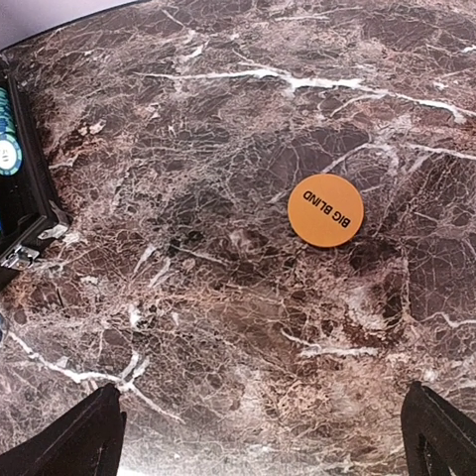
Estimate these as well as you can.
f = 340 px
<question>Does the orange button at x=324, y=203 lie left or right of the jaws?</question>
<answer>right</answer>
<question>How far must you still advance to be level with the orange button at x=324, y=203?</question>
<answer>14.2 centimetres</answer>
